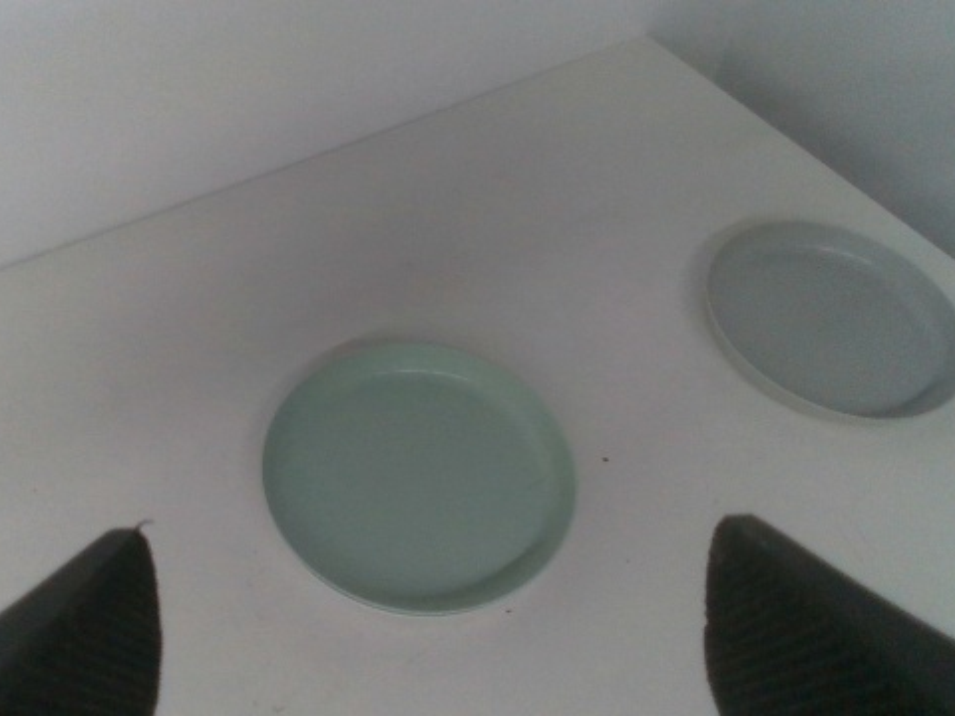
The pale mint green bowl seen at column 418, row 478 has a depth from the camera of 537 mm.
